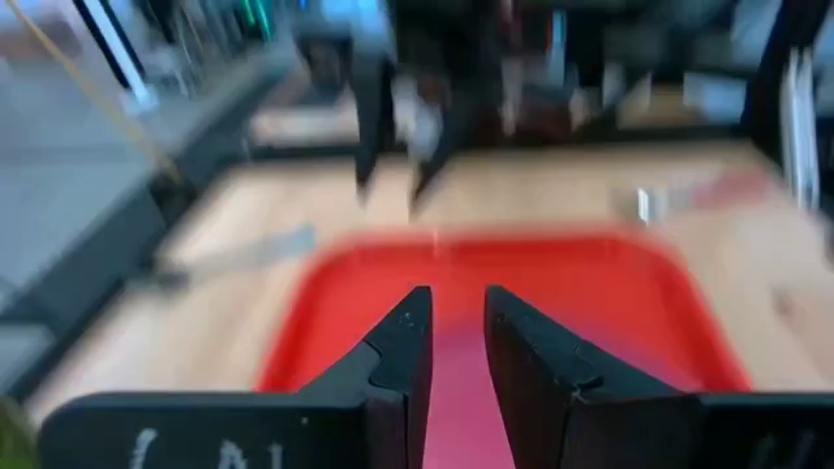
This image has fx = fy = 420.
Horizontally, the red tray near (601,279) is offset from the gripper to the right.
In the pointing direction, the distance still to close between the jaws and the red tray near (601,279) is 256 millimeters.
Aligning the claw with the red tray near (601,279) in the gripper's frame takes 156 millimeters right and 112 millimeters down.
